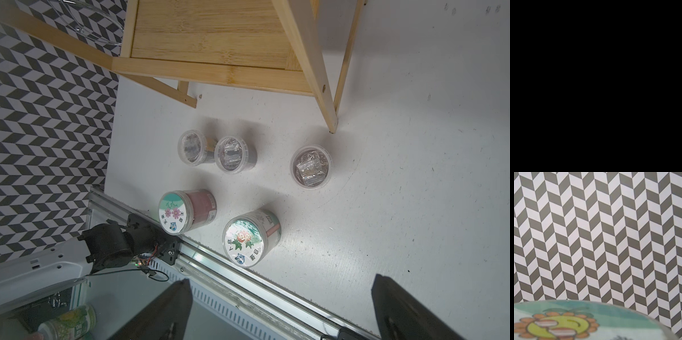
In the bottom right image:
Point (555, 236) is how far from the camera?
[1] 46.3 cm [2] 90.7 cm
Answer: [1] 46.3 cm
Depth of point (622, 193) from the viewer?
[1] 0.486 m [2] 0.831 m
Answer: [1] 0.486 m
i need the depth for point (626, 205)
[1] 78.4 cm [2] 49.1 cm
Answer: [2] 49.1 cm
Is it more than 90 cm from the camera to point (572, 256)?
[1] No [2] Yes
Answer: [1] No
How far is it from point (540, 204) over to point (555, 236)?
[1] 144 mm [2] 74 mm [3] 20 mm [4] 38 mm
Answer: [2] 74 mm
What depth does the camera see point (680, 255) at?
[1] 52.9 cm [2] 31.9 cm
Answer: [1] 52.9 cm
